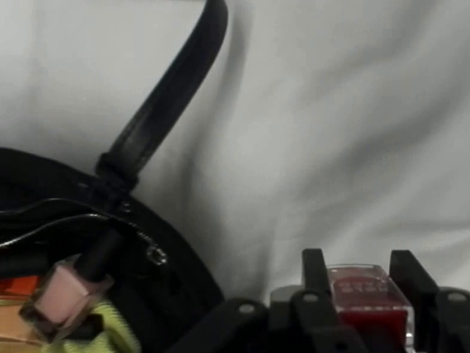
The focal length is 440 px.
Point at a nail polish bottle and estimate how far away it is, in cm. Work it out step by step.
Location: (71, 288)
Edge pixels: (36, 331), (118, 232)
Size in pixels = √((118 − 36)² + (331 − 232)²) = 129 px
True size ≈ 7.7 cm
Distance = focal length × true size / size in pixels = 440 × 7.7 / 129 = 26.3 cm
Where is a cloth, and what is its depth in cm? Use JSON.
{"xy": [429, 127], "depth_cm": 26.6}
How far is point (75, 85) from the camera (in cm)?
26.8
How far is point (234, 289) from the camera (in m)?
0.307
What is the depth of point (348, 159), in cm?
27.4
